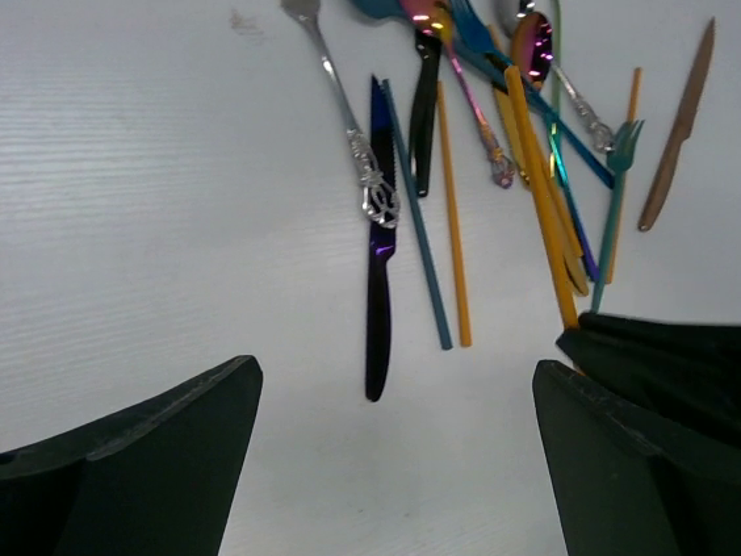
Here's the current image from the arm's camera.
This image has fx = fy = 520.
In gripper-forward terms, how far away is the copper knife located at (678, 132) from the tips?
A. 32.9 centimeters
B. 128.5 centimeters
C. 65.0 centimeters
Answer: A
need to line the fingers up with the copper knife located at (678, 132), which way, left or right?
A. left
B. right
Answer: B
